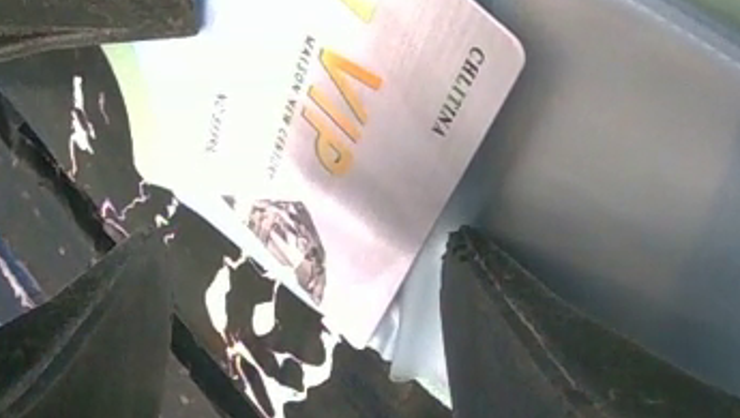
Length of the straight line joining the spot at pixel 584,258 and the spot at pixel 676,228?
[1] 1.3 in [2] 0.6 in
2

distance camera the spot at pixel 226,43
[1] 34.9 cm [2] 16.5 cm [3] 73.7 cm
2

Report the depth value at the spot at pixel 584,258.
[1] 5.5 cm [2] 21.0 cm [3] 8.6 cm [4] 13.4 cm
4

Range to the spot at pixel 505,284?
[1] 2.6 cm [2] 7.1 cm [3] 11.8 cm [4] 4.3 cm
3

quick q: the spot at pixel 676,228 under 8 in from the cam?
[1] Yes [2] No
1

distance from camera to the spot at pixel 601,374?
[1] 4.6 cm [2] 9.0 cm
2

